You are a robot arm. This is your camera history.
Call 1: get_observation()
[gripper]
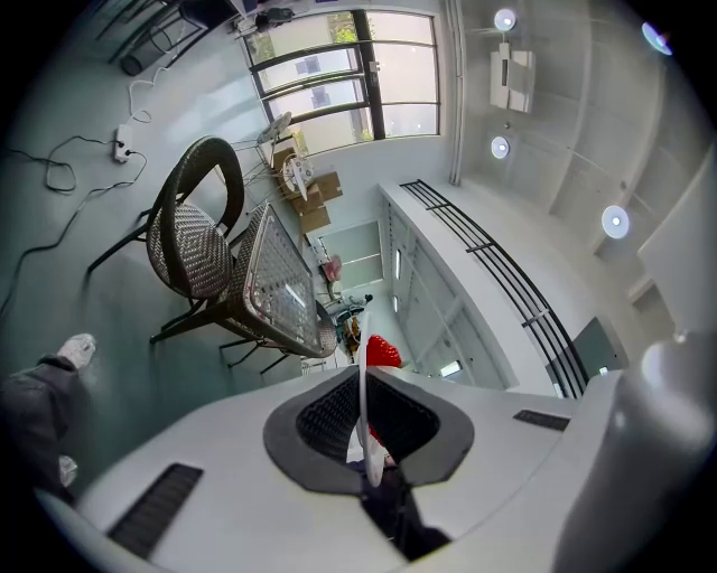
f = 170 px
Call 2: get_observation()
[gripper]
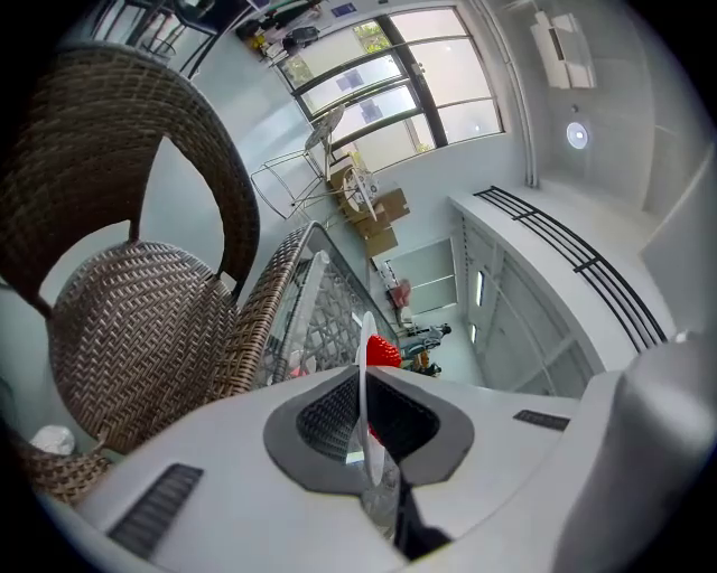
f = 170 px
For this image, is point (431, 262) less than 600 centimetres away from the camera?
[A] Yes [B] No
A
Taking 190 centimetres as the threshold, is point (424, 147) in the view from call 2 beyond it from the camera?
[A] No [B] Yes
B
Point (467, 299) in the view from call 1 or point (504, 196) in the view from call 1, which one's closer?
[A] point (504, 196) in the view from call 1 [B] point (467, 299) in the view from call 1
B
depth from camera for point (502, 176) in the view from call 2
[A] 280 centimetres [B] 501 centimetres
A
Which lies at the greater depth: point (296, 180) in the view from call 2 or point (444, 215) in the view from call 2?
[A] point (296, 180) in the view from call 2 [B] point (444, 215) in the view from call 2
B
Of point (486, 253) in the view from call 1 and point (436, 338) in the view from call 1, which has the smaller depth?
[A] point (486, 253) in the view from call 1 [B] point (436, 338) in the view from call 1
A
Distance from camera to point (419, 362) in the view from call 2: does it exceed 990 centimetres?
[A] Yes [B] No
B
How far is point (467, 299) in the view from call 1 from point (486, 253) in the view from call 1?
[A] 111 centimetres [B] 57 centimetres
A
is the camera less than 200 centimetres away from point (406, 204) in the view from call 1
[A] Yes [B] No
B
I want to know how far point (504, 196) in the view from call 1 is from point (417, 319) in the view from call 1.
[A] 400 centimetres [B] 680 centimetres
A
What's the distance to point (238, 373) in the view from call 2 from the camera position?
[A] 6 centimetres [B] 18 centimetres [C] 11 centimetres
C
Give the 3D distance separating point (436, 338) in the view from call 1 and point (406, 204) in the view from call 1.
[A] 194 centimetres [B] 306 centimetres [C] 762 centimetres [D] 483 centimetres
B
